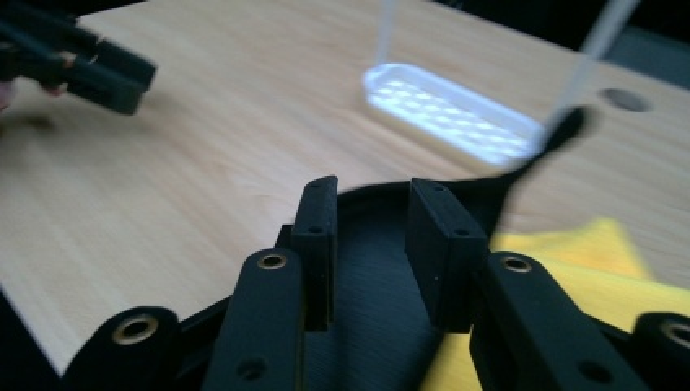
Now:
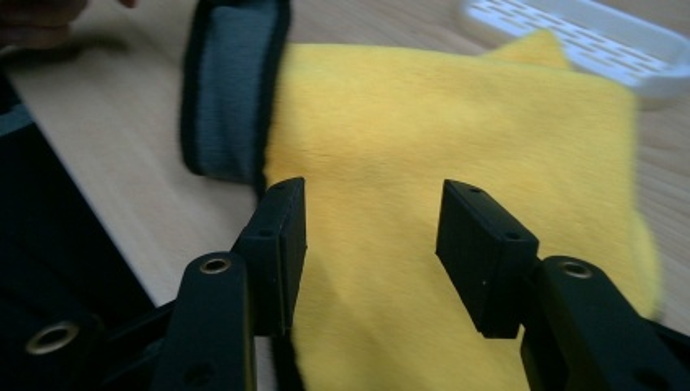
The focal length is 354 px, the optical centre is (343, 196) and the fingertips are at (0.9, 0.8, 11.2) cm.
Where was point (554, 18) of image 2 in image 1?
[442, 102]
